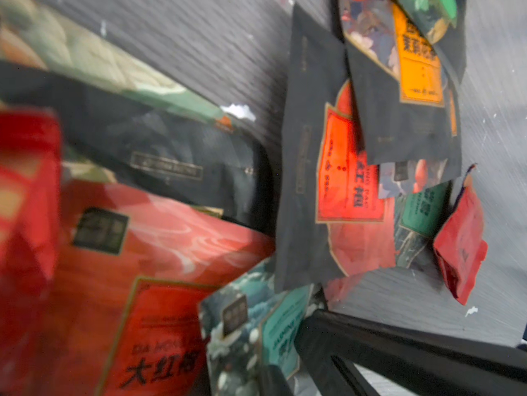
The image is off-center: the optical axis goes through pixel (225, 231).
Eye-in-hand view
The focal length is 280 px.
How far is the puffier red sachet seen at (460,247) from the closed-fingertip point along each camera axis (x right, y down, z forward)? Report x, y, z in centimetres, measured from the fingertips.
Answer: (15.4, -3.8, 9.2)
